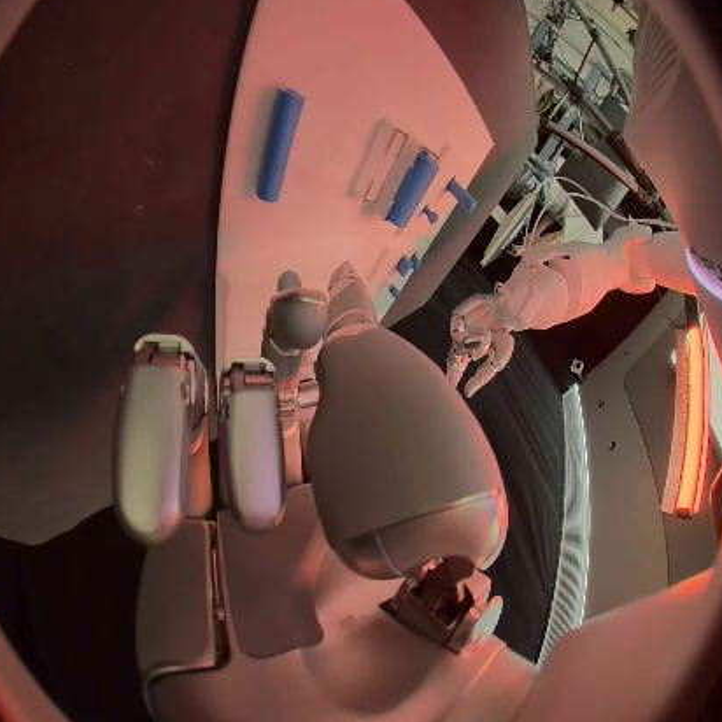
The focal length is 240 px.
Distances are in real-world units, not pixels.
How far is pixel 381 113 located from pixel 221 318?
0.600ft

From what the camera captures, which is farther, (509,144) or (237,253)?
(509,144)

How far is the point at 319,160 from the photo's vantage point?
0.438 feet

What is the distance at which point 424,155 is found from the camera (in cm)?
17.1

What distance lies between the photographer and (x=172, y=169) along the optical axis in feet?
0.25

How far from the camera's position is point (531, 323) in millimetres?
337

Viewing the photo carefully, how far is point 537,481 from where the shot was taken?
4.642 feet

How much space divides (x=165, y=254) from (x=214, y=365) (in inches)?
5.03

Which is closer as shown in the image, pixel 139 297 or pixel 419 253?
pixel 139 297

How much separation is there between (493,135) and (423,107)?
0.23 meters

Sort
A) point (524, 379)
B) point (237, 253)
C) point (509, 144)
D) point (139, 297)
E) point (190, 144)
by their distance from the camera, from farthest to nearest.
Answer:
point (524, 379)
point (509, 144)
point (237, 253)
point (139, 297)
point (190, 144)

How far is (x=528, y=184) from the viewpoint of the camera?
1229 mm

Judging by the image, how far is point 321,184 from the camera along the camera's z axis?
0.494 ft

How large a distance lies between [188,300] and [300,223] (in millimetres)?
98

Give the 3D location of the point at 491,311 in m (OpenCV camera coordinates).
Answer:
(0.227, -0.066, 0.371)

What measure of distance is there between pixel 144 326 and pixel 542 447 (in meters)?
2.34

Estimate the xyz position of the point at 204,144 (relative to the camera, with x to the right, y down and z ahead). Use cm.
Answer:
(-7.6, -8.6, 7.9)

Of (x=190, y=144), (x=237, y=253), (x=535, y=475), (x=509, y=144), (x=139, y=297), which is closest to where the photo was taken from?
(x=190, y=144)

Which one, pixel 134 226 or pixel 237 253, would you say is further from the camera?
pixel 237 253

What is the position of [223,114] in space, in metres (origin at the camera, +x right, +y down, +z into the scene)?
(-0.065, -0.096, 0.076)

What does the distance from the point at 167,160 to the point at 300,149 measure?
0.08 metres

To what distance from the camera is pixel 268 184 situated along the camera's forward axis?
0.349 ft

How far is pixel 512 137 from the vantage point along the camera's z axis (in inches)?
12.72
